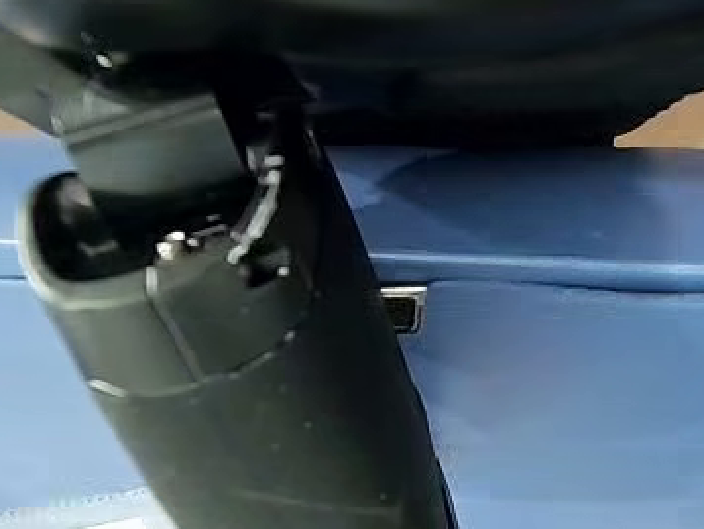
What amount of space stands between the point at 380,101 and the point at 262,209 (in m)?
0.027

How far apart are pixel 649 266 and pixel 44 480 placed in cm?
11.7

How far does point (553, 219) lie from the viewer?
8.6 cm

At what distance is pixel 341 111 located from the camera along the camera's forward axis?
0.269 ft

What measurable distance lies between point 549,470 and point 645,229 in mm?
53

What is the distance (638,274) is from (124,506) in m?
0.110

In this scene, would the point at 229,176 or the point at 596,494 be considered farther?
the point at 596,494

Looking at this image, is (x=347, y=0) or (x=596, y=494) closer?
(x=347, y=0)

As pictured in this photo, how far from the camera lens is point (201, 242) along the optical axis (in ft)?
0.171

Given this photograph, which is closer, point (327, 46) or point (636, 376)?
point (327, 46)

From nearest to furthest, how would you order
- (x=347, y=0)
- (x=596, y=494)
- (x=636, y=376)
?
1. (x=347, y=0)
2. (x=636, y=376)
3. (x=596, y=494)

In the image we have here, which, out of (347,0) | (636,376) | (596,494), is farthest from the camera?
(596,494)

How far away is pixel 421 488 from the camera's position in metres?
0.068

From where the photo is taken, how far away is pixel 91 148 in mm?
58

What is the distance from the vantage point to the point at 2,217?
0.303 feet

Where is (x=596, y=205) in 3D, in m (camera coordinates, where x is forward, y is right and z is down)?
(0.088, 0.037, -0.009)

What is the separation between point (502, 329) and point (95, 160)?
0.057m

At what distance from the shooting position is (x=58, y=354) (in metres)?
0.101

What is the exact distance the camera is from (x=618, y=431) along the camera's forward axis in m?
0.101

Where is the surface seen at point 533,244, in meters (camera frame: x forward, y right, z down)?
(0.082, 0.026, -0.003)

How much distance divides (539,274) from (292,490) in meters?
0.044

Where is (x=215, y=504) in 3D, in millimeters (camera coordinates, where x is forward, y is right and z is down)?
(62, -14, 25)

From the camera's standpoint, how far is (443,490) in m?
0.076
